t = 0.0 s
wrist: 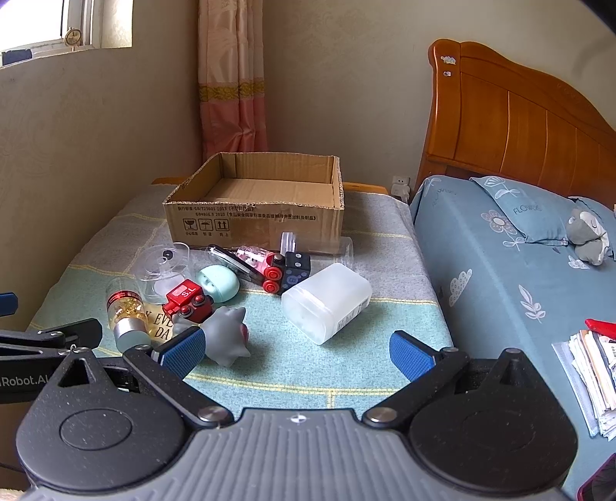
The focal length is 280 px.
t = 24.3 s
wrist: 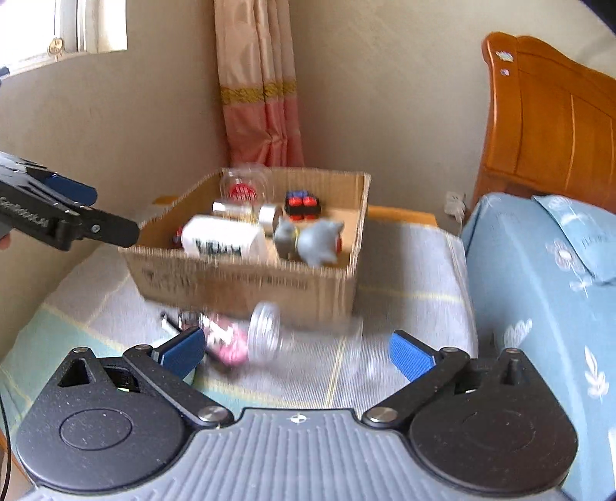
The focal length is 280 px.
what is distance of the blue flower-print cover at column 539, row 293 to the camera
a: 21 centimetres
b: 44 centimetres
b: 44 centimetres
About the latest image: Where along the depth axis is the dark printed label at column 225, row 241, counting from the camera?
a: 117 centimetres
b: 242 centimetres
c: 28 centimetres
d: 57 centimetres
c: 28 centimetres
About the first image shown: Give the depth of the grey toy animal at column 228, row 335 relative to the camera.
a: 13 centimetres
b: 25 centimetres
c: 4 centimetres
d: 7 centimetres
b: 25 centimetres
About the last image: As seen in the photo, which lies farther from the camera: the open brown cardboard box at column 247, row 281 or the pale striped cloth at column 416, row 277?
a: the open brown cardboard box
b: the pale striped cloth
b: the pale striped cloth
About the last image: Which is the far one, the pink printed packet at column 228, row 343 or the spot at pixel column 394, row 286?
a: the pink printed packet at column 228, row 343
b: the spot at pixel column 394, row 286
b: the spot at pixel column 394, row 286
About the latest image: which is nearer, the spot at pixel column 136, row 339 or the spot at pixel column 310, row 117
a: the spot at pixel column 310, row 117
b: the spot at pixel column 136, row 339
b: the spot at pixel column 136, row 339
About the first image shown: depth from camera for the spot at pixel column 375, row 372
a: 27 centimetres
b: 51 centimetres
a: 27 centimetres
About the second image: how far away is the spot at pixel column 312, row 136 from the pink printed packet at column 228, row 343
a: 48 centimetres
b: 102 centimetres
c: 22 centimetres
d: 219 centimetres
b: 102 centimetres
